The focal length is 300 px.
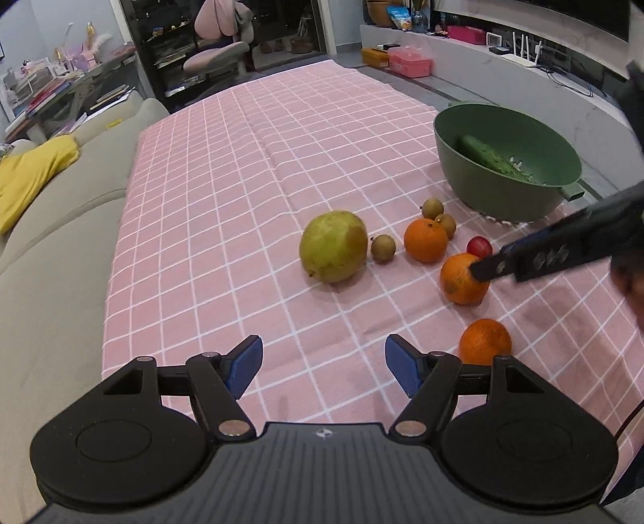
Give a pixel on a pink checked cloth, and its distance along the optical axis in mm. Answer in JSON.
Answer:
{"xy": [242, 169], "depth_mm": 461}

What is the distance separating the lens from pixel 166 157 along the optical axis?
573 mm

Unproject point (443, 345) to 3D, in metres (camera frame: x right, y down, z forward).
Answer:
(0.105, 0.067, 0.240)

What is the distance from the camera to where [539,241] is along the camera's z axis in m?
0.134

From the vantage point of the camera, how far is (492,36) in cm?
124.6

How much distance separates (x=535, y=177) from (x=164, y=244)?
1.794ft

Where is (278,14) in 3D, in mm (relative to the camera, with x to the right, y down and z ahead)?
(-582, -3301, 2841)

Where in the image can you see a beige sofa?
(52,226)

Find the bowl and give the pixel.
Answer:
[507,153]

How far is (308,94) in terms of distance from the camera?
648 mm

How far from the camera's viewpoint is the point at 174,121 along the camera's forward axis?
2.411 ft

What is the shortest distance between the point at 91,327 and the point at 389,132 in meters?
0.558

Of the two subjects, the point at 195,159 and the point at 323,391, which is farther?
the point at 195,159

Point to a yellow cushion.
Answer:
[28,177]

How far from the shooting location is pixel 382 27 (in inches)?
74.99

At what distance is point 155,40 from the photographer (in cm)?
159.5

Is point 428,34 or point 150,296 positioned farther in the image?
point 428,34

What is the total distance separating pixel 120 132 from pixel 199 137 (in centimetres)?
56.9

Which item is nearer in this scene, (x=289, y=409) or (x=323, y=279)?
(x=289, y=409)

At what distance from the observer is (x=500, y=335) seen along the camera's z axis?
0.199 m

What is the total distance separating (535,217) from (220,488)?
0.360 meters
